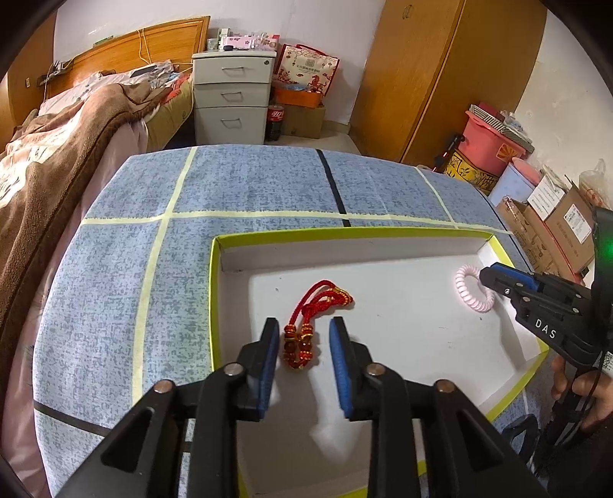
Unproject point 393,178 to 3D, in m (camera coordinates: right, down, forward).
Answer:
(0.115, -0.108, 0.269)

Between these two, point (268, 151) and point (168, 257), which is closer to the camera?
point (168, 257)

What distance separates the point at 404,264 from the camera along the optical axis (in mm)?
185

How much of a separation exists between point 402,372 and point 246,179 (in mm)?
212

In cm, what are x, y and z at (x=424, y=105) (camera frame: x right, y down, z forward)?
(50.6, -65.8, 71.8)

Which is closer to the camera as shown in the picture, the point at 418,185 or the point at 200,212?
the point at 200,212

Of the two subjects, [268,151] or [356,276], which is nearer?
[356,276]

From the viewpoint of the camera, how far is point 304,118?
1.280m

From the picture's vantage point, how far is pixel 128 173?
197 mm

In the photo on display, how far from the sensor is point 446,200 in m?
0.272

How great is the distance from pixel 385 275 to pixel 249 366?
130 millimetres

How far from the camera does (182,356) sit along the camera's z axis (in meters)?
0.115

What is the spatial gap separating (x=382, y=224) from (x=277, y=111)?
4.188 feet

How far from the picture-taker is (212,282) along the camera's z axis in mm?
115

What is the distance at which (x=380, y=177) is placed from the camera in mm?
263

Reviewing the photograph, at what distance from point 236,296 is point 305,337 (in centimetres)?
5.1

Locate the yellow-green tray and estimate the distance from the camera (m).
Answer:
(345,234), 0.156 m

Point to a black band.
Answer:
(521,433)

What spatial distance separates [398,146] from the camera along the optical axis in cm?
94.2
